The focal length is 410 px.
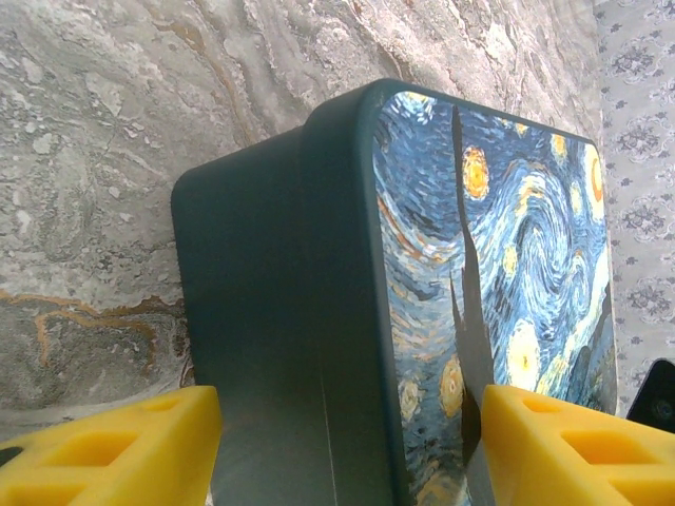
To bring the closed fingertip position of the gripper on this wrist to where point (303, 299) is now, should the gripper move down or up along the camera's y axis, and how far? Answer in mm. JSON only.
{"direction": "up", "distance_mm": 25}

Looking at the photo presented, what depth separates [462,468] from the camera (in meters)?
0.083

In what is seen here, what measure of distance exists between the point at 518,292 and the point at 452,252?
35 millimetres

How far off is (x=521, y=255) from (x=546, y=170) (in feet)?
0.108

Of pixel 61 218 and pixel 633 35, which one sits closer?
pixel 61 218

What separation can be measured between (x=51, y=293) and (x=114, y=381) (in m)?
0.027

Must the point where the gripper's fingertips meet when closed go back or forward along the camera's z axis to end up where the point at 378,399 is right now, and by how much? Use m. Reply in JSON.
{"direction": "back", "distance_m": 0.024}

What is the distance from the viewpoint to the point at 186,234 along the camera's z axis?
0.112 metres

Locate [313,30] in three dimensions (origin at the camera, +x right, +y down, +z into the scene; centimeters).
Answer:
(-0.9, -8.9, 16.4)

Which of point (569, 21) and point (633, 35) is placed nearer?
point (569, 21)

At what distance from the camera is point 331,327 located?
0.077 meters

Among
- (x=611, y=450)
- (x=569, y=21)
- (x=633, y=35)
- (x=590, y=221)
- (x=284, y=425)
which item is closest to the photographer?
(x=611, y=450)

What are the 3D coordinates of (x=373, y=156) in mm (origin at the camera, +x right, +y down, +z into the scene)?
(7, -17, 71)

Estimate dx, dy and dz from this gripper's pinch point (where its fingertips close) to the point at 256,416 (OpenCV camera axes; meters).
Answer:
(-0.021, 0.005, 0.006)

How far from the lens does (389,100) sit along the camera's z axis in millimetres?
74

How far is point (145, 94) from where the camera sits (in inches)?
4.49

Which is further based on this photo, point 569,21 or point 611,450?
point 569,21

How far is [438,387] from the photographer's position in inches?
3.10

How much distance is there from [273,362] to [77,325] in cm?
5.1

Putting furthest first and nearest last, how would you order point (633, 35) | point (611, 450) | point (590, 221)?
point (633, 35)
point (590, 221)
point (611, 450)

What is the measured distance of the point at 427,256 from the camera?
81 mm

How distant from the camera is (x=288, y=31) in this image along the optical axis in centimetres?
15.4

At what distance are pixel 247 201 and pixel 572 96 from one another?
48.0 centimetres

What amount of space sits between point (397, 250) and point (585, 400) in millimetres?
120

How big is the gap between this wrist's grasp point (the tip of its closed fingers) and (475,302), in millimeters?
38

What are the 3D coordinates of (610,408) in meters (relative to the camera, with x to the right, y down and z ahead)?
(0.113, 0.064, 0.168)

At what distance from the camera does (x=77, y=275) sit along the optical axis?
101 mm
